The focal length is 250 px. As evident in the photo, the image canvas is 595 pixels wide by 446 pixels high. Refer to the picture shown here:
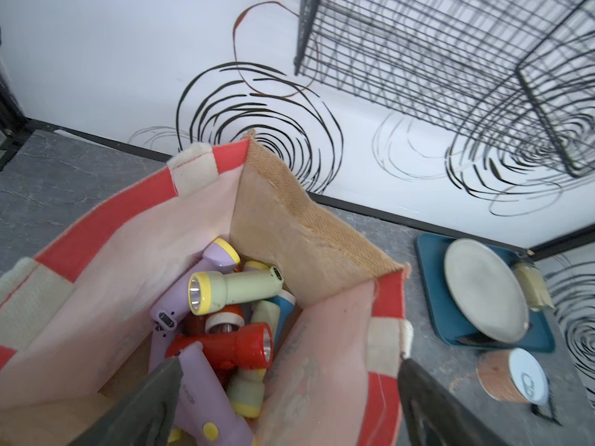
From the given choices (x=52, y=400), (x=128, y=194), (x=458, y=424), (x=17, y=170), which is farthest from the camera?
(x=17, y=170)

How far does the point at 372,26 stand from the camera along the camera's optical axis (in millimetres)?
315

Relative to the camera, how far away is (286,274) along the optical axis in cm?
33.6

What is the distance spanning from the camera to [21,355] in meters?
0.13

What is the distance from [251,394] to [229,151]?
9.85 inches

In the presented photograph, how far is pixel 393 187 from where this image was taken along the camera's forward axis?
0.55 m

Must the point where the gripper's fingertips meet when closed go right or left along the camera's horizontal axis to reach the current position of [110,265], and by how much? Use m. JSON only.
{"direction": "left", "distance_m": 0.134}

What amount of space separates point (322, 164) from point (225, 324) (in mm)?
338

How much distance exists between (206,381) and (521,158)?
1.961 ft

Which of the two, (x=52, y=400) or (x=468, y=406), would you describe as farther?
(x=468, y=406)

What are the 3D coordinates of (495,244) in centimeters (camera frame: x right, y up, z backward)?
(51.8, -5.3, -67.4)

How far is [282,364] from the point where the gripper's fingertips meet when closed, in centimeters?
26.5

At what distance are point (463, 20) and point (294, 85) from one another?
0.22 m

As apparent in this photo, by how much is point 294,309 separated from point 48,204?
39.8cm

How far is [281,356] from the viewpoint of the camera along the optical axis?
0.34 m

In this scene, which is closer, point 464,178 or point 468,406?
point 468,406

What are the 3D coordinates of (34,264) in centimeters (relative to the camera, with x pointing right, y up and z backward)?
(-14.4, -2.1, -13.1)

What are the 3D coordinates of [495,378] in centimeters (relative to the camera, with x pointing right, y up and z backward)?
(33.7, -24.8, -43.5)

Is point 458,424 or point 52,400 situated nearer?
point 458,424

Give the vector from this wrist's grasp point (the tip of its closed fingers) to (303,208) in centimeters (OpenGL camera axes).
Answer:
(0.8, 6.3, -12.8)

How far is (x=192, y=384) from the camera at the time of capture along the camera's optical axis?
237 millimetres

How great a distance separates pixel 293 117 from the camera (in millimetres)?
427

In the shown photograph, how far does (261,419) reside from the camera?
0.28 metres

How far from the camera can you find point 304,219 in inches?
9.00

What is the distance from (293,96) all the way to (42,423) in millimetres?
424

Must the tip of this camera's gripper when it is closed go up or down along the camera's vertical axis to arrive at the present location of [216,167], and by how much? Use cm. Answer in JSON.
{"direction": "up", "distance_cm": 9.6}

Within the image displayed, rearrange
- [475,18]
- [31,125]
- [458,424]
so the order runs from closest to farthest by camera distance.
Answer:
[458,424] → [475,18] → [31,125]
